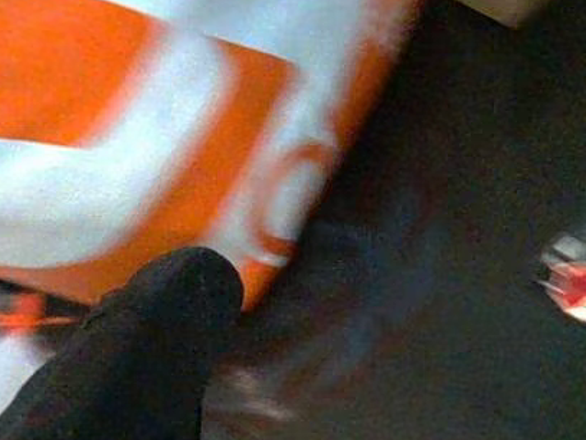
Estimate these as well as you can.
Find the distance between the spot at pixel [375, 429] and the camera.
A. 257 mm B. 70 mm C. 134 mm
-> A. 257 mm
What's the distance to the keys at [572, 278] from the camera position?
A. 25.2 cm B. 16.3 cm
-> A. 25.2 cm
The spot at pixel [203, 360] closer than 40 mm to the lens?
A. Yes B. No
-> B. No
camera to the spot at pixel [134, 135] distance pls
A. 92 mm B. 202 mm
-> B. 202 mm
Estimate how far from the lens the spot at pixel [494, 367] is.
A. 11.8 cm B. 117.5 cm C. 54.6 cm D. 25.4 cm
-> D. 25.4 cm
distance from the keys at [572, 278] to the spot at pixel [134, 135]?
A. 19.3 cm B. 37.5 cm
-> A. 19.3 cm
